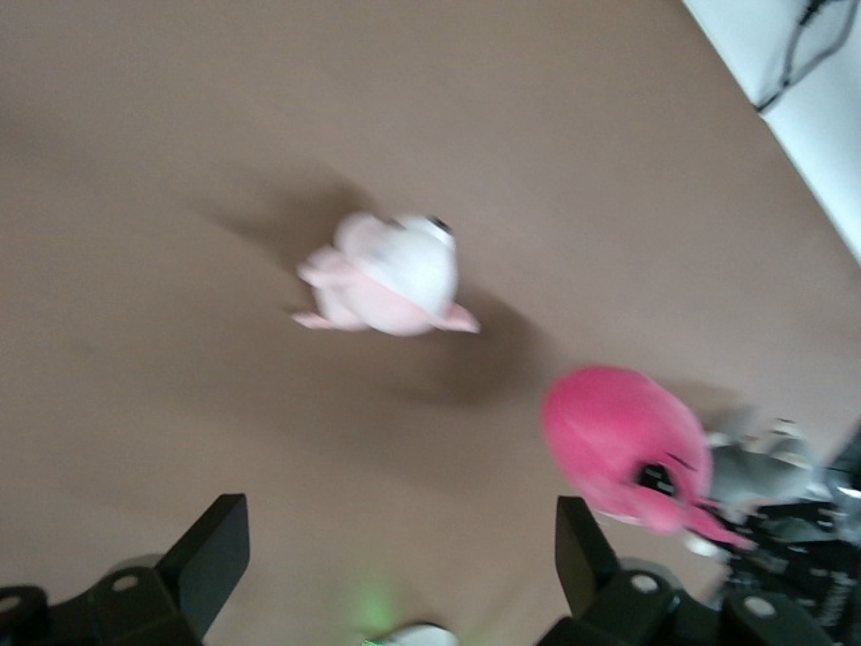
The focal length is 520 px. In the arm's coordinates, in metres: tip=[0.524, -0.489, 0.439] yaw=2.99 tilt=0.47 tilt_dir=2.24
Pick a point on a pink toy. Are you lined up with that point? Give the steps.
Pink toy: at (386, 276)
Going straight down, the gripper lands at: (278, 236)
Offset right in the image ≈ 0.073 m
Offset up in the image ≈ -0.007 m
Image right, in the arm's axes = (cos(yaw), sin(yaw)) = (cos(2.99), sin(2.99)) = (-0.989, 0.151)
Image up, in the arm's axes = (-sin(yaw), cos(yaw)) = (-0.151, -0.989)
Move = offset right * image right + offset up * image up = 0.073 * (-0.989, 0.151) + (-0.007) * (-0.151, -0.989) = (-0.071, 0.018) m
Goal = tip + move = (0.524, -0.489) + (-0.071, 0.018) = (0.453, -0.471) m
Distance to move = sqrt((-0.071)^2 + 0.018^2) = 0.073 m
Lined up (within 0.02 m)? 0.073 >= 0.02, so no
